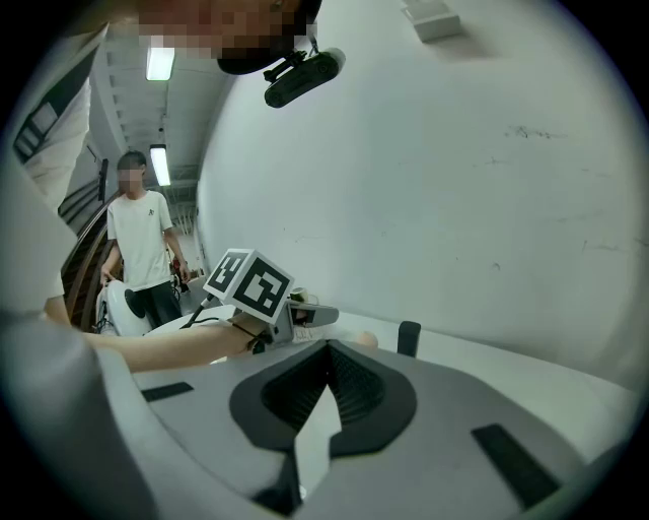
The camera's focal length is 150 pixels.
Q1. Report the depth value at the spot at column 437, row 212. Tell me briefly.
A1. Estimated at 19.4 centimetres.

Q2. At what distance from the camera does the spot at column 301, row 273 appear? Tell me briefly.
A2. It's 44.7 centimetres away.

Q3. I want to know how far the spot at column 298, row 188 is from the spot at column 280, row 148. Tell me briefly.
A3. Approximately 15.8 centimetres.

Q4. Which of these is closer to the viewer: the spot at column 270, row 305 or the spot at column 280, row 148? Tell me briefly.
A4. The spot at column 270, row 305.

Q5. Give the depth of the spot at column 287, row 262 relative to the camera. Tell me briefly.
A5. About 48.1 centimetres.

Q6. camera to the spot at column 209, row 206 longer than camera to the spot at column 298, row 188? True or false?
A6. true

